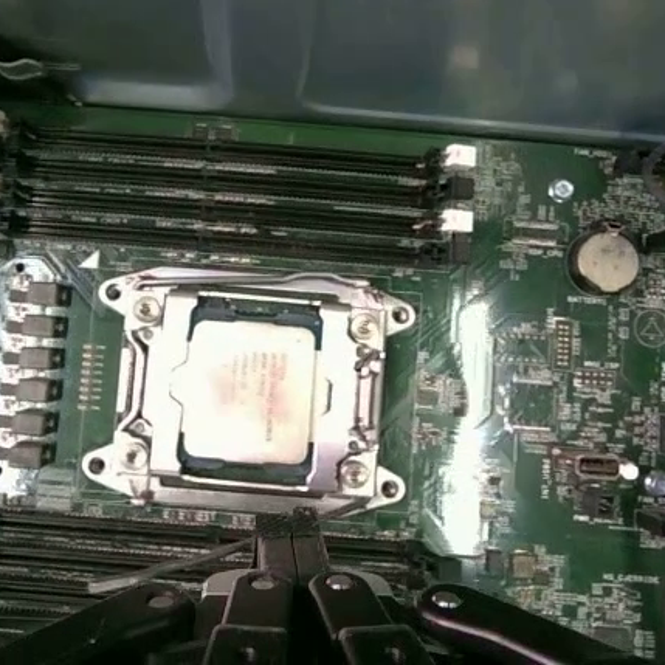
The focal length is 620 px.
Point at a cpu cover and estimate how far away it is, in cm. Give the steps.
Position in the image: (155, 388)
Edge pixels: (120, 382), (380, 398)
Size in pixels = sqrt((380 - 120)^2 + (398 - 382)^2) = 260 px
Actual size: about 8.2 cm
Distance = focal length * actual size / size in pixels = 620 * 8.2 / 260 = 19.6 cm
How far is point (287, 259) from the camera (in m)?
0.202
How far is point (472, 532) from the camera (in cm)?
19.6
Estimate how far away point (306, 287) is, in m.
0.200
